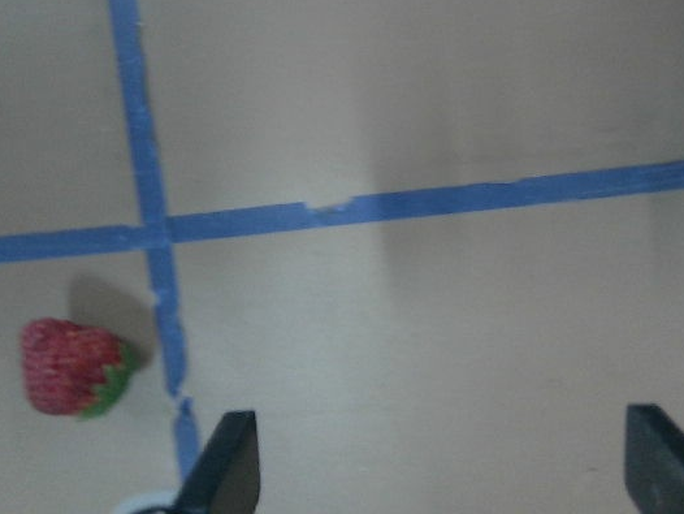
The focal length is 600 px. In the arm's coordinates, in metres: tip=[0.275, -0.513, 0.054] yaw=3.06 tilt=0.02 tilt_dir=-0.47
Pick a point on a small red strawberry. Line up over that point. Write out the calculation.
Small red strawberry: at (79, 367)
Spot straight below the gripper: (430, 346)
Error right in the picture ≈ -0.116 m
Error up in the picture ≈ 0.004 m
Picture right, in the arm's axes = (cos(yaw), sin(yaw)) = (cos(3.06), sin(3.06)) = (-0.997, 0.082)
Picture up, in the arm's axes = (-sin(yaw), cos(yaw)) = (-0.082, -0.997)
Move = error right × picture right + error up × picture up = -0.116 × (-0.997, 0.082) + 0.004 × (-0.082, -0.997) = (0.115, -0.014) m
Target = tip + move = (0.275, -0.513) + (0.115, -0.014) = (0.390, -0.527) m
Distance to move = √(0.115² + (-0.014)²) = 0.116 m
Lined up before the move (within 0.02 m)? 0.116 ≥ 0.02, so no
